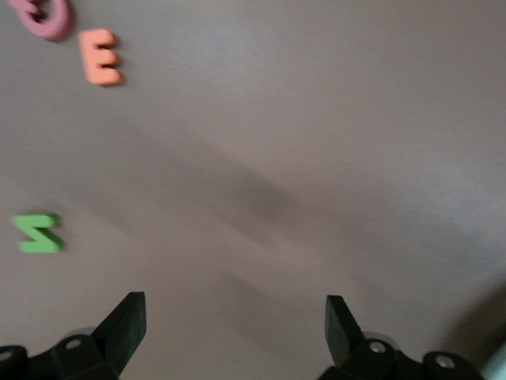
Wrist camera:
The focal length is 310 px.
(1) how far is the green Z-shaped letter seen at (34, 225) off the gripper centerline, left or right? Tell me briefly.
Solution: Probably 15.5 centimeters to the left.
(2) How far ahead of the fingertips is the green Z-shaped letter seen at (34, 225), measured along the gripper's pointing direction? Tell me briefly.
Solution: Approx. 6.5 centimeters.
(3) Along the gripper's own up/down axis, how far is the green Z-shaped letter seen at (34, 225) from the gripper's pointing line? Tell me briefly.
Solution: The green Z-shaped letter seen at (34, 225) is 3.3 centimeters up.
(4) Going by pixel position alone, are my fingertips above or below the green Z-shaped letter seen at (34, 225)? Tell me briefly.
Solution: In the frame, the fingertips are below the green Z-shaped letter seen at (34, 225).
